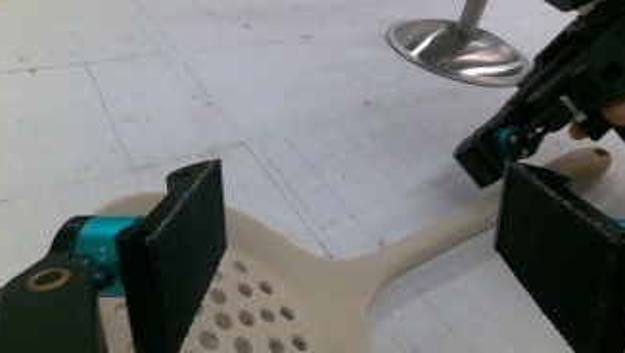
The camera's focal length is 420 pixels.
**Check the photo: how much farther is point (486, 31) than point (484, 185)?**
The gap is 227 millimeters.

**Tell me how far into the scene point (459, 14) sits, measured from the camera.**
Depth: 511 millimeters.

**Work out whether point (242, 352) or point (140, 317) is the more distant one.**
Point (242, 352) is deeper.

